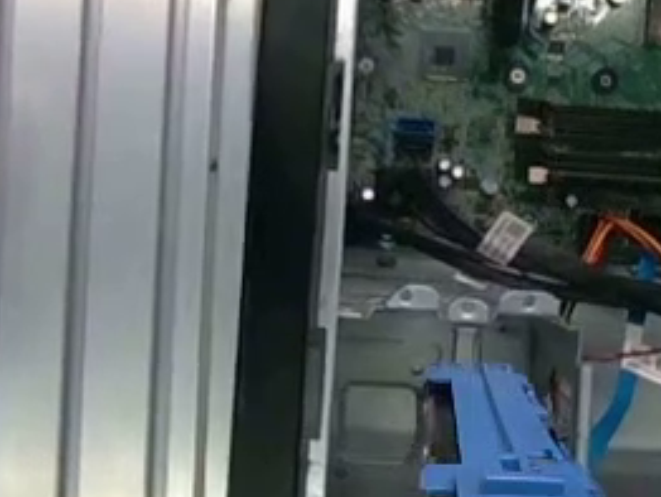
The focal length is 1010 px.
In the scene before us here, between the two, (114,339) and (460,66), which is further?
(114,339)

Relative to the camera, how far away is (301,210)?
280 mm

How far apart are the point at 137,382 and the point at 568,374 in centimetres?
22.9

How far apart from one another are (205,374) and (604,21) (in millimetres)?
237

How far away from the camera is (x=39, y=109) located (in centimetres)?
47.0

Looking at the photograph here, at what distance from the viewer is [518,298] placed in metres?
0.292

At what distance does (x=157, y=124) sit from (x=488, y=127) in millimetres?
150

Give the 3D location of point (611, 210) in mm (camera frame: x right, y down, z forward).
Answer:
(120, -16, 417)

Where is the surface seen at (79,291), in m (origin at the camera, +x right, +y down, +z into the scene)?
(-0.113, 0.019, 0.469)

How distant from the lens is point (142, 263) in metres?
0.464

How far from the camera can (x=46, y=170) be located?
1.539 ft

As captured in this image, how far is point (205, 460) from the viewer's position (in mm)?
462

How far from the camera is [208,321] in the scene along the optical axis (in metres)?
0.462

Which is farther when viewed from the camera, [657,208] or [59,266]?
[59,266]

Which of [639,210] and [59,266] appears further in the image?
[59,266]

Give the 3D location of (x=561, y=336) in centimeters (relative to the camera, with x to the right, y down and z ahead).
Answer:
(6.8, 2.6, 29.3)

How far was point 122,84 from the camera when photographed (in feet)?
1.530

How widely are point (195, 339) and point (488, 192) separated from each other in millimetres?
147

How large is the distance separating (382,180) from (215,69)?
0.326ft

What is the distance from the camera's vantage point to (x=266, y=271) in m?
0.281

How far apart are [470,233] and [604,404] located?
83 millimetres
